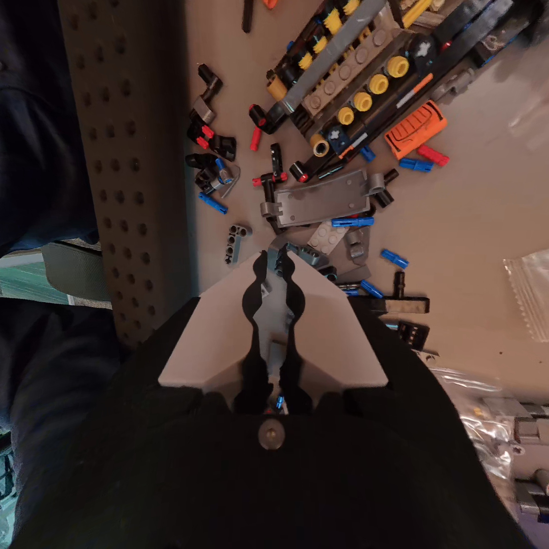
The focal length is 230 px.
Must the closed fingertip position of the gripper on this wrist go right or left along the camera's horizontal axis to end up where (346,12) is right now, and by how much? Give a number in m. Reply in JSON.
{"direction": "right", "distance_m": 0.029}

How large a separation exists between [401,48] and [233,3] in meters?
0.11

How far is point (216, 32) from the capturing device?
0.14 m

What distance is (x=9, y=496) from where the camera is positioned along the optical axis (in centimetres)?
214.0

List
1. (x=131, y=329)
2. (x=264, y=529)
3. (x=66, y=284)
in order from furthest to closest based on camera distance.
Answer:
(x=66, y=284), (x=131, y=329), (x=264, y=529)

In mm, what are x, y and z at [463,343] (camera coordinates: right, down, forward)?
(114, 41, 138)

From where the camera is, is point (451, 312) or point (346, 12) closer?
point (346, 12)

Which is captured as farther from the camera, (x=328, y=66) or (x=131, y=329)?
(x=131, y=329)

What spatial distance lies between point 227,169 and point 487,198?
150 millimetres

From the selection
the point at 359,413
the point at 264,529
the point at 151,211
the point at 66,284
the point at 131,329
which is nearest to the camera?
the point at 264,529

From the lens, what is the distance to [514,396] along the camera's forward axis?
0.14 meters

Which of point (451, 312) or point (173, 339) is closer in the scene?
point (173, 339)

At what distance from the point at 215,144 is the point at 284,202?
61 mm

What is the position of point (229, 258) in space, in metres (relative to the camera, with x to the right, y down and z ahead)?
(-0.034, -0.012, 0.173)

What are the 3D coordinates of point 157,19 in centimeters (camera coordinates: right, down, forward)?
(-6.8, -14.8, 13.4)

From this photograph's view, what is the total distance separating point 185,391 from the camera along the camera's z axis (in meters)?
0.06

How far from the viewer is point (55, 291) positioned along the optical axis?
4.740 feet

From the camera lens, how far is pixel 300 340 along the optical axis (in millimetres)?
76

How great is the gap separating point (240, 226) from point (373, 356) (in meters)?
0.12

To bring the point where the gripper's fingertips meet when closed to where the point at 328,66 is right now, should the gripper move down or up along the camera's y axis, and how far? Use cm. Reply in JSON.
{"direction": "up", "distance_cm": 8.0}

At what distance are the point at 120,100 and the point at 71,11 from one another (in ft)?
0.21

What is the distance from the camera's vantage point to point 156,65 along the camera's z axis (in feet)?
0.46

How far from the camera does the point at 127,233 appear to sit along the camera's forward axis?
0.597ft

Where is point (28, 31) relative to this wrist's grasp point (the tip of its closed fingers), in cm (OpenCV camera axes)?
(-20.8, -19.0, 4.2)

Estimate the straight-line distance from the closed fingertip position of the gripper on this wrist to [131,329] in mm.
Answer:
161

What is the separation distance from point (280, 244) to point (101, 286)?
14.55 inches

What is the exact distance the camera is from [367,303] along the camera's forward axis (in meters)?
0.15
